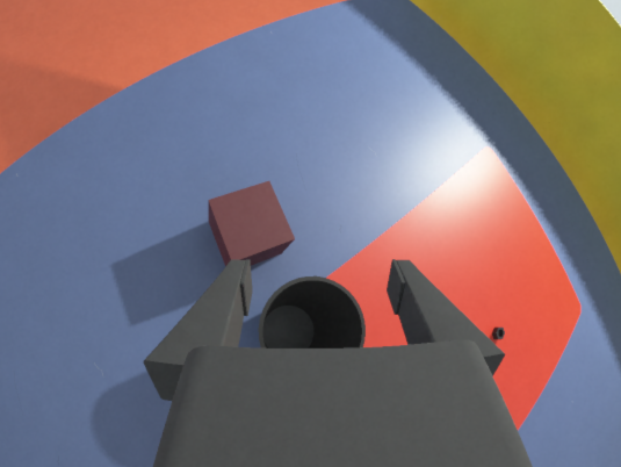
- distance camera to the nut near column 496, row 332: 36.0 cm
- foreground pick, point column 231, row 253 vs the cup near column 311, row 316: Point column 231, row 253
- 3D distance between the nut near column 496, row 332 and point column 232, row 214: 34.3 cm
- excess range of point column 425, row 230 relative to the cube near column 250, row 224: 11.5 cm
